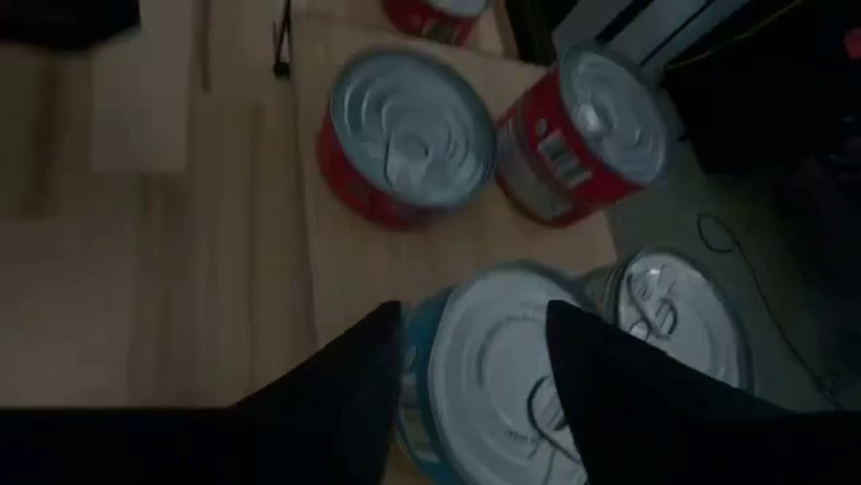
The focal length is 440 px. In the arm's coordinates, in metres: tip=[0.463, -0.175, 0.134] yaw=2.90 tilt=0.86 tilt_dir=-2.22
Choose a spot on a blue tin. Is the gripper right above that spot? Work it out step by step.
Blue tin: pixel (510, 379)
Where the gripper would land: (341, 378)
Error right in the picture ~ 0.038 m
Error up in the picture ~ -0.007 m
Picture right, in the arm's axes = (cos(yaw), sin(yaw)) = (cos(2.90), sin(2.90)) = (-0.971, 0.239)
Picture up, in the arm's axes = (-sin(yaw), cos(yaw)) = (-0.239, -0.971)
Move = error right * picture right + error up * picture up = 0.038 * (-0.971, 0.239) + (-0.007) * (-0.239, -0.971) = (-0.035, 0.016) m
Target = tip + move = (0.463, -0.175) + (-0.035, 0.016) = (0.428, -0.159) m
Length of the move = sqrt((-0.035)**2 + 0.016**2) = 0.038 m
Lined up (within 0.02 m)? 0.038 >= 0.02, so no
